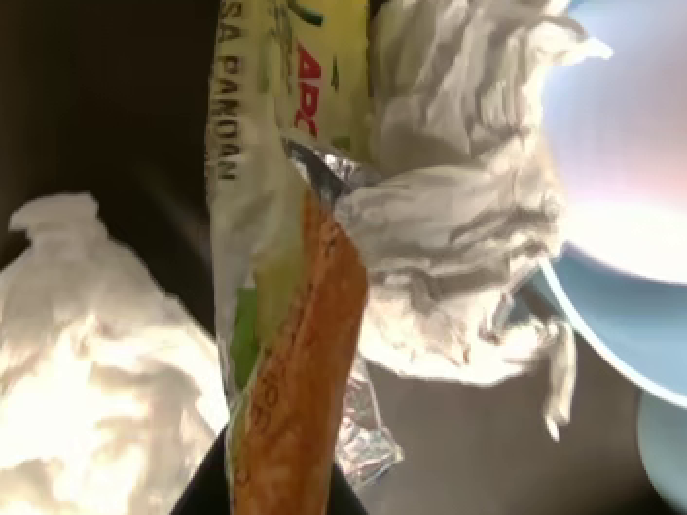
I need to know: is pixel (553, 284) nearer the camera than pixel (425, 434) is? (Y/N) Y
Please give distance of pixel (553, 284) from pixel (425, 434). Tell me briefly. Approximately 6.9 cm.
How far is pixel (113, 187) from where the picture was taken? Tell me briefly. Estimated at 14.2 cm.
